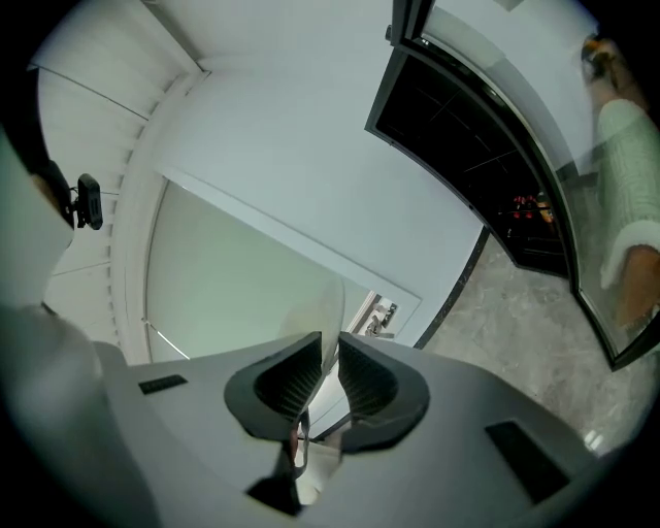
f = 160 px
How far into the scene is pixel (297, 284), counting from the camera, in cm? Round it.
roughly 85 cm
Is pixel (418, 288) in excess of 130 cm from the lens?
no
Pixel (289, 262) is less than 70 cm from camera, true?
no
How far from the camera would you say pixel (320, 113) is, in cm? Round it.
roughly 68 cm
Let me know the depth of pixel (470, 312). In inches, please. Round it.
roughly 28 in
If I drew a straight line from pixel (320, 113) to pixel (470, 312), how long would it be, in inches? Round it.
roughly 56 in
